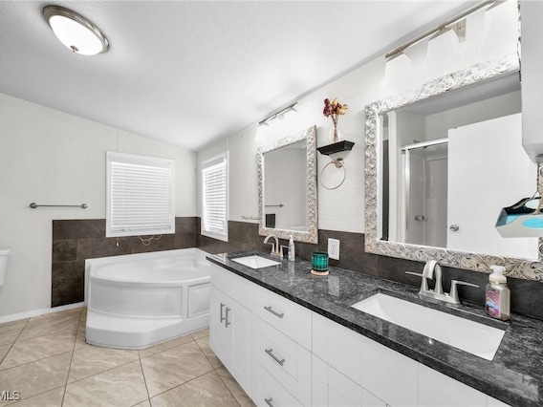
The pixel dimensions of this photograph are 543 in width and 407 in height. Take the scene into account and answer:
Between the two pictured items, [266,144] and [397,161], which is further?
[266,144]

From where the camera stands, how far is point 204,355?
2132 mm

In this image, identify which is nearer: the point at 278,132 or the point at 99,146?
the point at 278,132

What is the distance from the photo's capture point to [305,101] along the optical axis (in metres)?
2.01

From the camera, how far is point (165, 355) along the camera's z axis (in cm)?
212

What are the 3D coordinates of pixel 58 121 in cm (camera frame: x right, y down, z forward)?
(-261, -100, 285)

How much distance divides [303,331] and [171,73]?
79.4 inches

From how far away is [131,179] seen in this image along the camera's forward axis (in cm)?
333

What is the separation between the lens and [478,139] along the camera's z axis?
113 centimetres

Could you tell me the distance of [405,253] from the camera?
4.42 feet

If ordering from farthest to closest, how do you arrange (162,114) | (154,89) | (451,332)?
(162,114)
(154,89)
(451,332)

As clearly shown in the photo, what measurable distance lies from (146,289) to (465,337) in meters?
2.48

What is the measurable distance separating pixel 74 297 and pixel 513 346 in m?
3.94

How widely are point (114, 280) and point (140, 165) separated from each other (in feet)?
5.46

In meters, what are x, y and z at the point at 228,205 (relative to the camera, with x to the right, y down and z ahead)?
(-0.55, 0.03, 3.03)

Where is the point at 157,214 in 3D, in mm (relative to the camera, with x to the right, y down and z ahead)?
(-1712, 164, 3551)

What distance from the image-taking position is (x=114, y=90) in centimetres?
225

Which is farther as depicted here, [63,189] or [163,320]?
[63,189]

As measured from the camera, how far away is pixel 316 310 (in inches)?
42.6

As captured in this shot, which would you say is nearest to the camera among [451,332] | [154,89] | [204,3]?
[451,332]

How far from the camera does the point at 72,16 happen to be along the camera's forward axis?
140 centimetres

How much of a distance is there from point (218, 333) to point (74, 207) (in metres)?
2.47

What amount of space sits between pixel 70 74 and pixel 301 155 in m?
2.16
